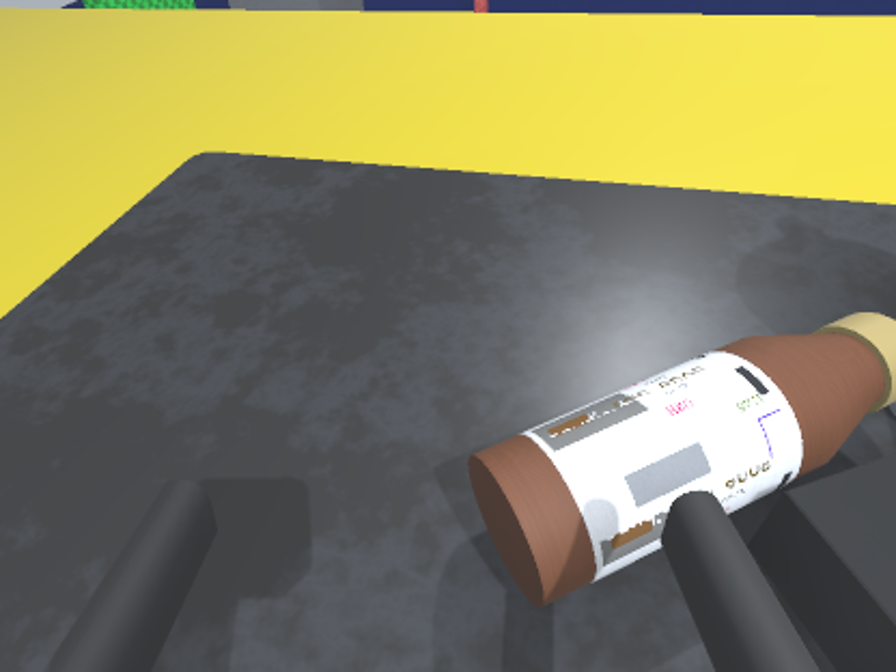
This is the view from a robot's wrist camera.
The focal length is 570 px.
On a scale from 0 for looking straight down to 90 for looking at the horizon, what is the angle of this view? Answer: approximately 46 degrees
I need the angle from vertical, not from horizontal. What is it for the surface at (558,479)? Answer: approximately 80 degrees
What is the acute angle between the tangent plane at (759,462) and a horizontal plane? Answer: approximately 58 degrees
